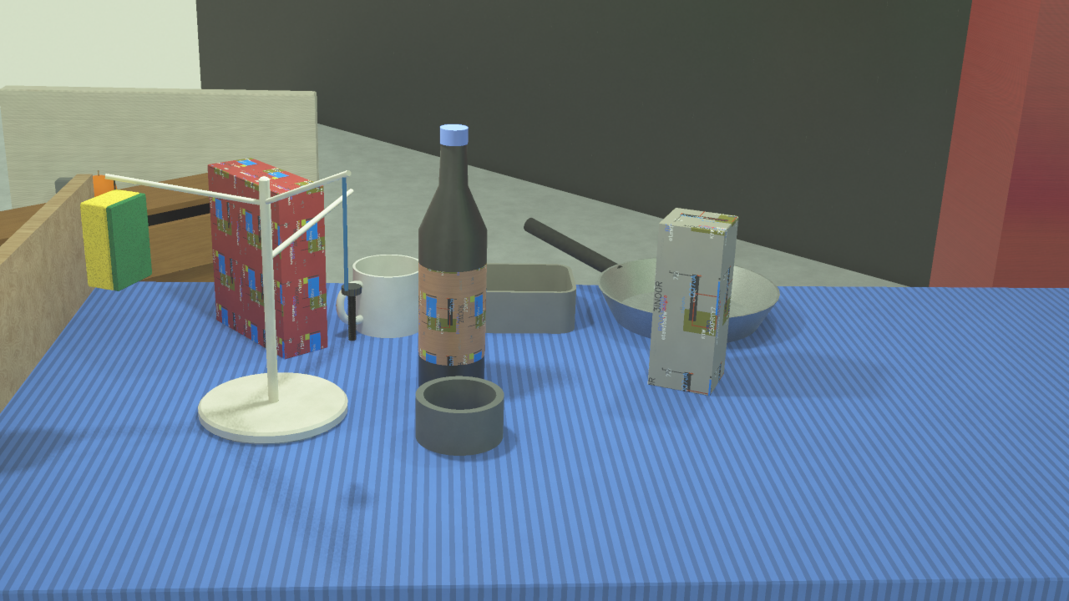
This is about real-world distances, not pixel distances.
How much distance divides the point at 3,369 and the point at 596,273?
262.7 centimetres

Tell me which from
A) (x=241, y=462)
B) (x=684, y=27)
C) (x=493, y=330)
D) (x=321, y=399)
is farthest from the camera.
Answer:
(x=684, y=27)

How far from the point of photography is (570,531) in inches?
45.18

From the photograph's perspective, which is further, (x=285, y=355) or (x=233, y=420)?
(x=285, y=355)

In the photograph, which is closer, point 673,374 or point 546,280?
point 673,374

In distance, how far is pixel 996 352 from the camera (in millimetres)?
1592

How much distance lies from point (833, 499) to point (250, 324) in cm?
73.6

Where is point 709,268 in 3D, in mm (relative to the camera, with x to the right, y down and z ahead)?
(194, -36, 1389)

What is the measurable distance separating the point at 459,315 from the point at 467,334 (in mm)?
26

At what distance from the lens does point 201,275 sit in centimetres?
249.1

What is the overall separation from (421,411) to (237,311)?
387 millimetres

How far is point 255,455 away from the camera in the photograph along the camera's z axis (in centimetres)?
126.6

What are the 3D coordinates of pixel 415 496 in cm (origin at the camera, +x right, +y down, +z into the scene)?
(-11.4, 18.7, 119.9)

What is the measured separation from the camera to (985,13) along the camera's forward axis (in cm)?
210.8

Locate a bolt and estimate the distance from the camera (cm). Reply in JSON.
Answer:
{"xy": [351, 295], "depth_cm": 118.6}

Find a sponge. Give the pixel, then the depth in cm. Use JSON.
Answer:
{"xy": [116, 239], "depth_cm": 120.6}

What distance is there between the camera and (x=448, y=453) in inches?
50.37

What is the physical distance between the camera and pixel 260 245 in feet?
4.861

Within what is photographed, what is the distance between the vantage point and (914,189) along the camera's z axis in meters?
3.746
